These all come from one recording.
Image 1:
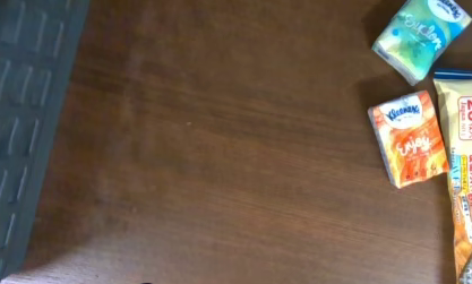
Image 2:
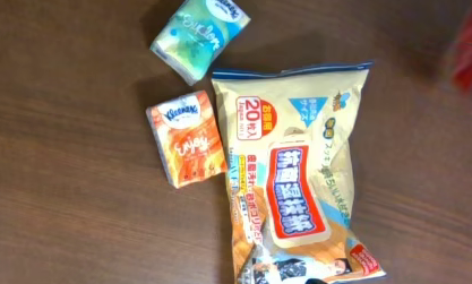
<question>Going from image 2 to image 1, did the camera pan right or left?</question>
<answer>Left</answer>
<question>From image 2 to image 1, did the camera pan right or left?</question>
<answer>Left</answer>
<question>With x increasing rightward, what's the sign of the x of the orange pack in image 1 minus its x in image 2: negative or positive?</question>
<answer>Positive</answer>
